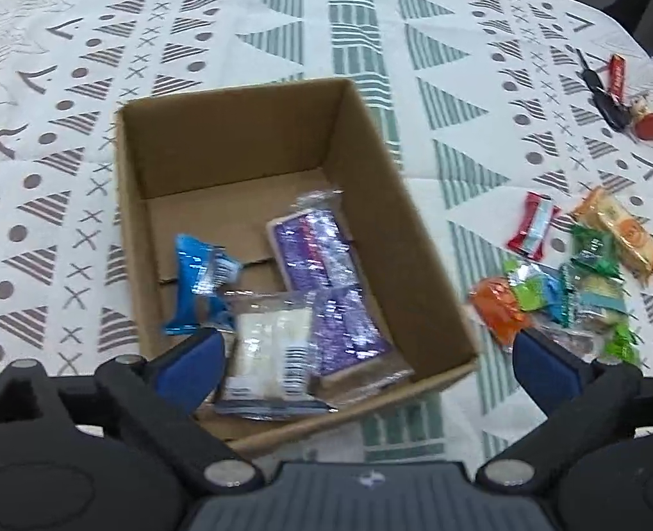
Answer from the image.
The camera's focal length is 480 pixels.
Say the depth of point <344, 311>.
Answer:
292 millimeters.
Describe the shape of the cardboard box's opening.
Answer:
The opening is rectangular.
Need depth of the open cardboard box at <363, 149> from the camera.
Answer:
299 millimeters.
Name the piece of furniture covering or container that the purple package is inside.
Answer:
The open cardboard box
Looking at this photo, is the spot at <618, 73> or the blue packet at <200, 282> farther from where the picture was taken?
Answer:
The spot at <618, 73>.
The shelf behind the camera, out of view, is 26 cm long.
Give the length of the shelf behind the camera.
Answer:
26 cm
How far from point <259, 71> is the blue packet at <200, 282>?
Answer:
239 millimeters.
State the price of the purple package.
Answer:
Can't tell from the photo
